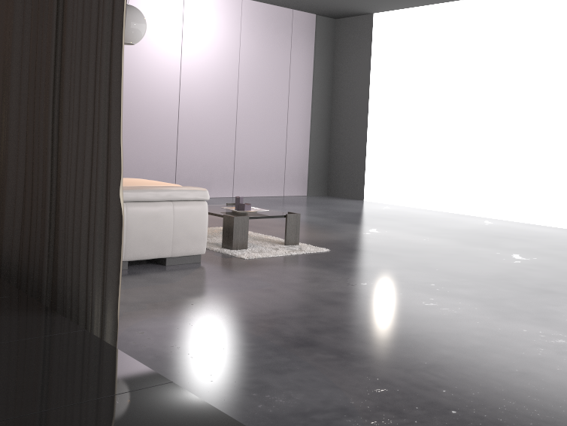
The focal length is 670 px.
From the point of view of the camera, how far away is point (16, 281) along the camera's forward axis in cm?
303

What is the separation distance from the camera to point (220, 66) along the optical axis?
968 cm

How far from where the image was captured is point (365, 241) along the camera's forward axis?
247 inches

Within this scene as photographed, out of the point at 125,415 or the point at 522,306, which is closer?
the point at 125,415

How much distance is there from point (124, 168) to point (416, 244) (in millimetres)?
4399

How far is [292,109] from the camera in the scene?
10643mm

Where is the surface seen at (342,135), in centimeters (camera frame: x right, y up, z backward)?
(99, 130, -1104)

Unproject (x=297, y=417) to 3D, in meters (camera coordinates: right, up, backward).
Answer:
(0.05, -0.67, -2.25)

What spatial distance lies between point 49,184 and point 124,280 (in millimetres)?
1539

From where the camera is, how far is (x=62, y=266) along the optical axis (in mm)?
2638

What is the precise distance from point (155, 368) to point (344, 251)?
3.13 m

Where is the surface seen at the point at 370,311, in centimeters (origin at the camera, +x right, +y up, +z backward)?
(47, -53, -368)

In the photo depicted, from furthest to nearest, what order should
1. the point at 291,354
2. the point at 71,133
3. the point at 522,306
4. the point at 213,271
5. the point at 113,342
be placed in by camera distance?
the point at 213,271
the point at 522,306
the point at 291,354
the point at 71,133
the point at 113,342

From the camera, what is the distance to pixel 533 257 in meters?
5.76

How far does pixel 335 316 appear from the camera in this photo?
354 centimetres

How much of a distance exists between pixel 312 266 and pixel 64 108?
8.80ft

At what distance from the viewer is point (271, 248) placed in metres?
5.49

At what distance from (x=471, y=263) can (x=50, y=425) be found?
440cm

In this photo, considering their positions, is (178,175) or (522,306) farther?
(178,175)

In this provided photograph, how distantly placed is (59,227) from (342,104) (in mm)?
8786

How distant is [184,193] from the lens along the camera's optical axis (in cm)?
465

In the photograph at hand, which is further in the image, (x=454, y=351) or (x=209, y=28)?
(x=209, y=28)

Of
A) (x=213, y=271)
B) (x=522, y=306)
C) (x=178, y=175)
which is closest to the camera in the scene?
(x=522, y=306)
